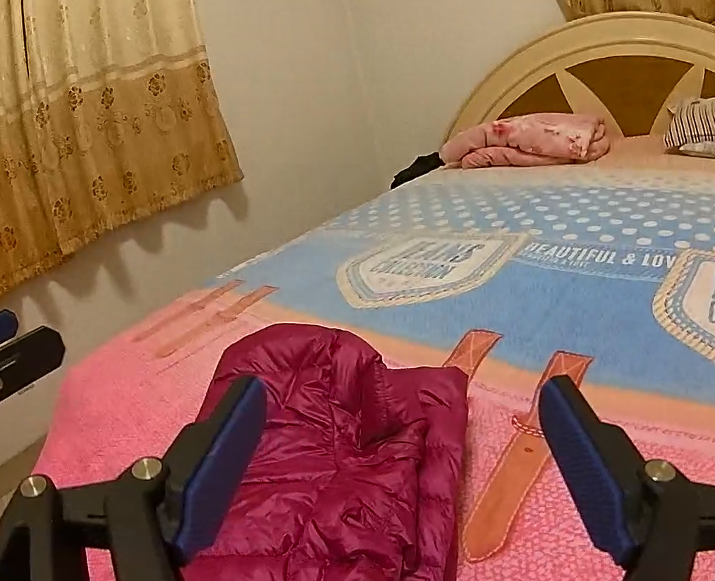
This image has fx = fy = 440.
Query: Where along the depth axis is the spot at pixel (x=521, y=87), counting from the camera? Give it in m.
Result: 1.682 metres
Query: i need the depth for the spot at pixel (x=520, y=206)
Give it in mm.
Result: 953 millimetres
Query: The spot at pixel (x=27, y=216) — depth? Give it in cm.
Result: 118.8 centimetres
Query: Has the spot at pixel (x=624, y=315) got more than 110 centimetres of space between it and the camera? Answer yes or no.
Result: no
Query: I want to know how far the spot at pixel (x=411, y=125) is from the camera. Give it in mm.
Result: 2199 millimetres
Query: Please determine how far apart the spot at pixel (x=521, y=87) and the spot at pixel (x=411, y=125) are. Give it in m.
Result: 0.678 metres
